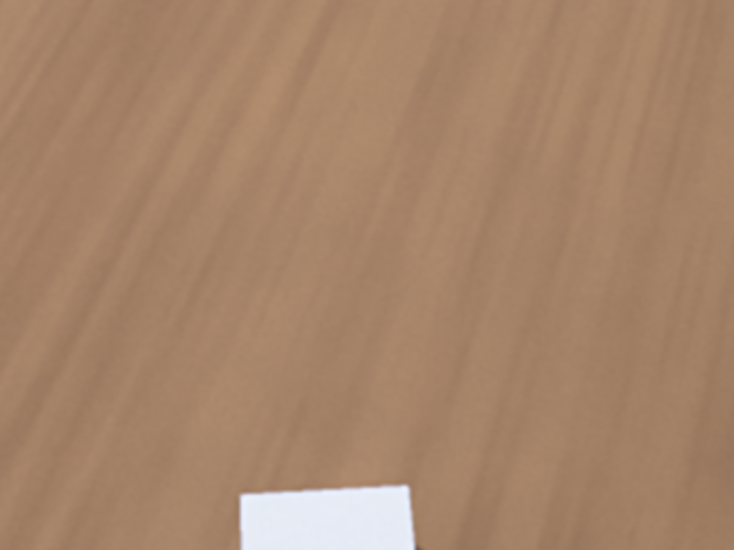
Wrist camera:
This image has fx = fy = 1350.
- Which one is deeper in the image, the surface at (711, 105) or the surface at (570, 382)?
- My answer is the surface at (711, 105).
- Is the distance from the camera to the surface at (370, 514) smaller than the distance from the camera to the surface at (129, 52)? Write 1 for yes and 0 for no.
- 1
- Please tell me the depth of the surface at (479, 22) as seen from the camera. Give it in meters.
- I'd say 0.244 m.
- How distant is the surface at (570, 382) from the surface at (370, 514)? Give it in meters.
- Around 0.046 m.
